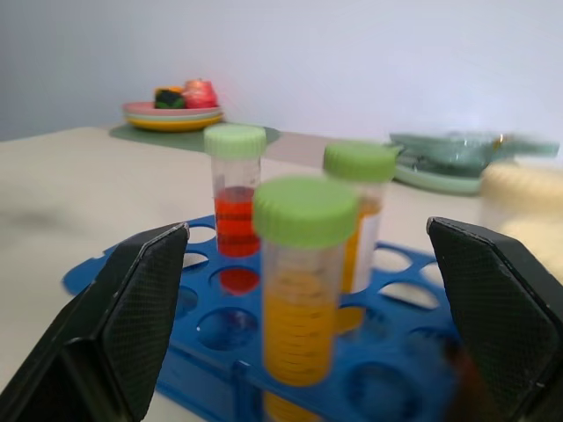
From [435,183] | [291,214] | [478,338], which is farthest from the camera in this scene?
[435,183]

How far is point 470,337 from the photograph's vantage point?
7.8 centimetres

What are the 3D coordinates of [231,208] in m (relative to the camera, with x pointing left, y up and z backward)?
(0.025, 0.000, -0.202)

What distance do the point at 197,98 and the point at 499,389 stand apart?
74.7cm

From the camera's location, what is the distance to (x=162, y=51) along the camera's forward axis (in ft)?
2.639

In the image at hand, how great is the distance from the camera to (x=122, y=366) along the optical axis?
0.202 ft

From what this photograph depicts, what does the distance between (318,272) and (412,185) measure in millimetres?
381

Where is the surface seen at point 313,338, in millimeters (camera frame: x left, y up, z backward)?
(-14, -49, -130)

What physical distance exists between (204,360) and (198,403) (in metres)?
0.037

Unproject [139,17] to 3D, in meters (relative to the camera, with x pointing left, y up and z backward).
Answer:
(0.312, 0.440, -0.796)

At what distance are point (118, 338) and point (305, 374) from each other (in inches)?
3.70

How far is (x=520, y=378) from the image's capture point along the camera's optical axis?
0.063 meters

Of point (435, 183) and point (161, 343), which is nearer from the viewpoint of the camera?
point (161, 343)

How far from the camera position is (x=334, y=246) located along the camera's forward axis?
4.42 inches

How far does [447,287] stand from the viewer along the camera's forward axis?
0.296ft

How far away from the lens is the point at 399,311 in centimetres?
17.7

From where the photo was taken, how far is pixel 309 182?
0.406ft

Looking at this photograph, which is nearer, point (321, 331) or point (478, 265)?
point (478, 265)

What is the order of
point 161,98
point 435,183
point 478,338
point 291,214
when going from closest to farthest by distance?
point 478,338 < point 291,214 < point 435,183 < point 161,98

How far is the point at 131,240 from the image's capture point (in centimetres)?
8.0

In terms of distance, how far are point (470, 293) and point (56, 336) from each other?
0.084 m

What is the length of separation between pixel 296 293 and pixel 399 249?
13.3 cm
